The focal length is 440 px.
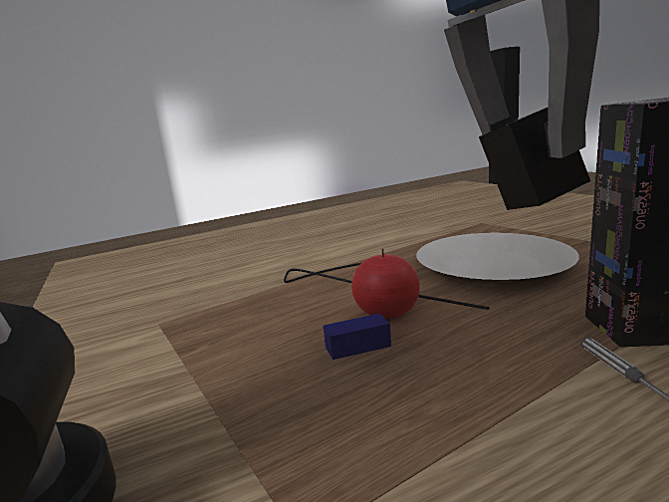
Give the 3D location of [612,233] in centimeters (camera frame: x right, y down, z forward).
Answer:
(25.8, -1.6, 43.6)

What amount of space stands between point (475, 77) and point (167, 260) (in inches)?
27.33

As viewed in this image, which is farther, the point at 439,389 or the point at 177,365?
the point at 177,365

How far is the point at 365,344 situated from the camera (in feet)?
1.52

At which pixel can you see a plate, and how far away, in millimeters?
(497, 256), 700 millimeters

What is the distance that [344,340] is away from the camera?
0.46m

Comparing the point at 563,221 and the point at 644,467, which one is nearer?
the point at 644,467

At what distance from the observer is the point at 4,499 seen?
0.754 ft

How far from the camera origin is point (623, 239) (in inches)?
16.49

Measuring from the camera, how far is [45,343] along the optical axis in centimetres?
28.2

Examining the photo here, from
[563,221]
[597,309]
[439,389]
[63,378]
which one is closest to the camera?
[63,378]

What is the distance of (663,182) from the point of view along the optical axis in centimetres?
39.3

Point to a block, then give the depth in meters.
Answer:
[530,163], 0.343 meters

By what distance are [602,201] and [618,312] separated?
4.17 inches

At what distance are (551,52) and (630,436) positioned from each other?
271 mm

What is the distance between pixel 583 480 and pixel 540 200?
192 millimetres

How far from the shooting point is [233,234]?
1.03 m

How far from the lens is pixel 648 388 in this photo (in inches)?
14.99

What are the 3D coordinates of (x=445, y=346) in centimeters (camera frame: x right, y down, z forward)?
(11.3, 9.9, 46.6)
